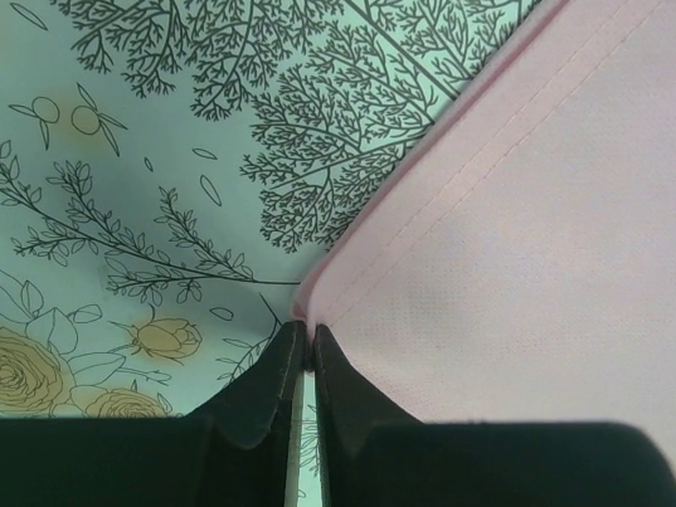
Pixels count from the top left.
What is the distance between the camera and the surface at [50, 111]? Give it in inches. 4.4 inches
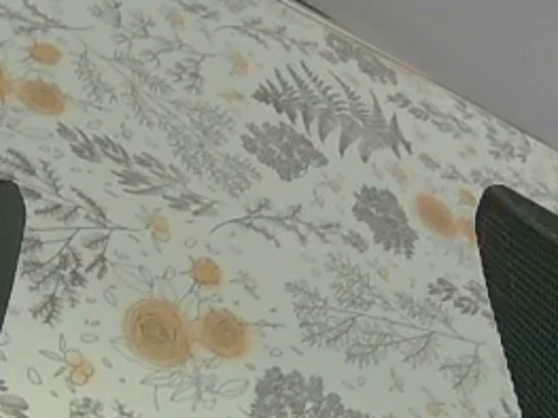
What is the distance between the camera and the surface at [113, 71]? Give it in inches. 21.3 inches
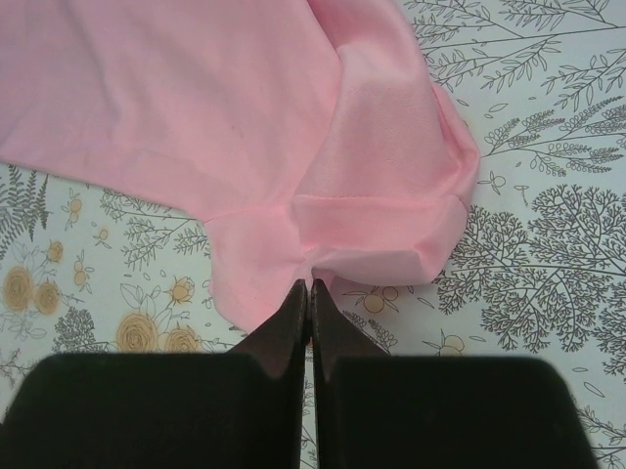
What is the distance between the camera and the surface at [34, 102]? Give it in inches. 13.8 inches
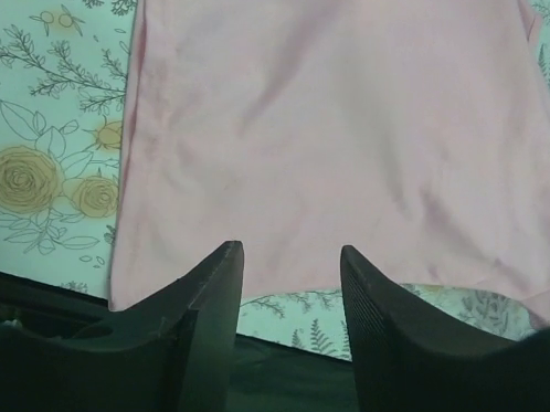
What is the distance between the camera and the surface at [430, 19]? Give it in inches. 13.6 inches
